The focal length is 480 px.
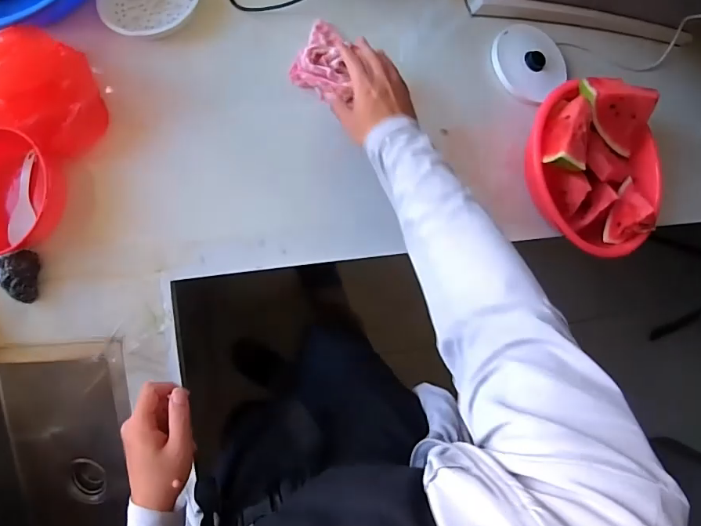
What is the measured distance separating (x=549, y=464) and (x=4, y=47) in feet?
2.266

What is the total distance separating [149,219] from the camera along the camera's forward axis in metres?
0.678

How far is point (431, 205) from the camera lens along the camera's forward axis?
0.490 meters

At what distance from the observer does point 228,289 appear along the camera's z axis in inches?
58.04

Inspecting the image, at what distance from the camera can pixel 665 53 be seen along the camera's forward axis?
2.636 ft

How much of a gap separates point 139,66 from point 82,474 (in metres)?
0.839

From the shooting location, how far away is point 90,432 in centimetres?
88.6

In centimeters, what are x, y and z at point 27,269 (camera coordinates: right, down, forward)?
(-43.8, 0.5, 55.2)

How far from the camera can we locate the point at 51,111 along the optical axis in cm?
52.4

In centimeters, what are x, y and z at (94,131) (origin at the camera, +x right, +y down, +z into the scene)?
(-36.4, -19.5, 60.9)

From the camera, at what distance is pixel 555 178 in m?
0.685

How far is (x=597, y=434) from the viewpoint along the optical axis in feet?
0.867

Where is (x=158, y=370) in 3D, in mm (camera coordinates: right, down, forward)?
(-278, 158, 653)

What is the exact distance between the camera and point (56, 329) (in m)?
0.629
